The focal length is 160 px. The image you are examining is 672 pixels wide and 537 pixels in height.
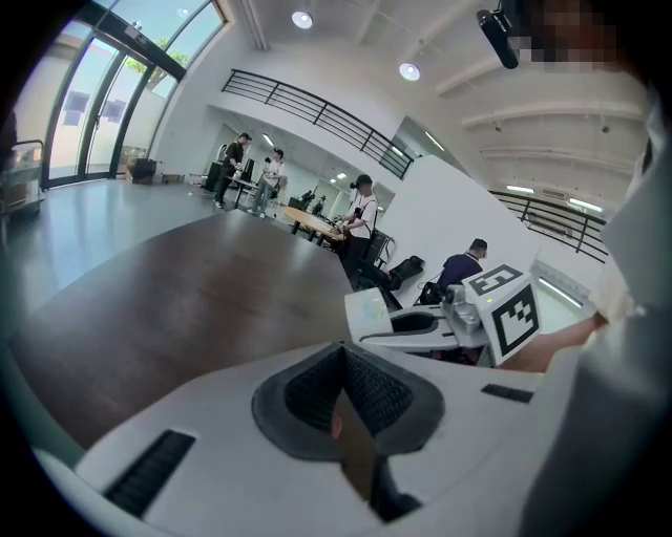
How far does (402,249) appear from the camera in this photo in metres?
3.453

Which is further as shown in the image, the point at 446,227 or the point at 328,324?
the point at 446,227

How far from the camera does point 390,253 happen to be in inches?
149.96

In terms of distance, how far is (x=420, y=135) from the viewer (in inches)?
181.24

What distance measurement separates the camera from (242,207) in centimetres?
398.6

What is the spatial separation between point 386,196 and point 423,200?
2059 mm

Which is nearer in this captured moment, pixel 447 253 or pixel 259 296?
pixel 259 296

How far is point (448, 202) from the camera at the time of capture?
2.621 m

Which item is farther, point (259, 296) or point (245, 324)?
point (259, 296)

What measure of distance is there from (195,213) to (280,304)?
323.8 centimetres

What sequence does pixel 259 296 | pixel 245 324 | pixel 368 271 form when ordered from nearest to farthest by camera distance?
pixel 245 324
pixel 259 296
pixel 368 271

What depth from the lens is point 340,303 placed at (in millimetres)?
643

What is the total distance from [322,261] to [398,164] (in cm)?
512.8

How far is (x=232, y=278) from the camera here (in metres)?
0.430

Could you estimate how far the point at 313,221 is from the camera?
216.0 centimetres

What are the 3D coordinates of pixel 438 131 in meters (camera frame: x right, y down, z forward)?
(3.553, -4.824, 4.064)

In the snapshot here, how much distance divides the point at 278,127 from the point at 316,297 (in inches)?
195.32

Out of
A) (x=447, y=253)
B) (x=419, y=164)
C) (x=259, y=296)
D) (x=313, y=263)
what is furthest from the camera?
(x=419, y=164)

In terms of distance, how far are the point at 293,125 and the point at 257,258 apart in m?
4.743

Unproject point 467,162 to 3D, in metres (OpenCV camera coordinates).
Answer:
(5.204, -4.225, 4.639)

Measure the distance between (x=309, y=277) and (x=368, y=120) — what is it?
18.256ft

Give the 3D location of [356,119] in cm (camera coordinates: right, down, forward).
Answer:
(51.2, -426.5, 358.0)

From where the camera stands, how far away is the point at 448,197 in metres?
2.650
